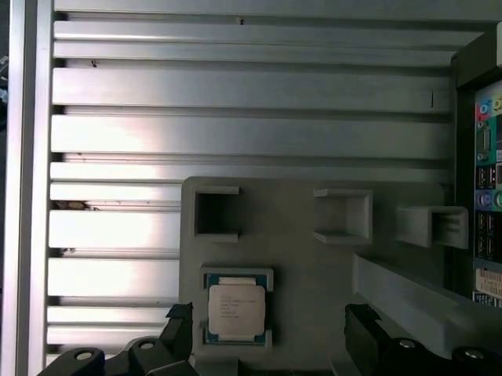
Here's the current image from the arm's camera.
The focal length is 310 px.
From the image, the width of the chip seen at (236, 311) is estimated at 1.7 inches.
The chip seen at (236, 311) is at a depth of 9.3 inches.
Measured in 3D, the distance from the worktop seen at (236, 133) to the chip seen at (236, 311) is 5.6 inches.
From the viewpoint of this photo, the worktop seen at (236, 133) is 10.2 inches away.
